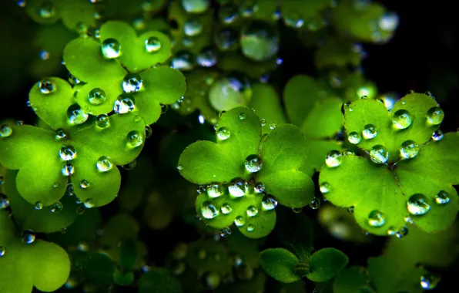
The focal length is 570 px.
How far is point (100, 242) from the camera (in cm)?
7.5
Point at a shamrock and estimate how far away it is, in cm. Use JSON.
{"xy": [247, 173], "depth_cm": 6.5}
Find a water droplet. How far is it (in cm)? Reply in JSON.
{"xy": [259, 41], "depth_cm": 8.3}
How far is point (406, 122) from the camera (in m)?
0.065
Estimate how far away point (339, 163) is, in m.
0.064
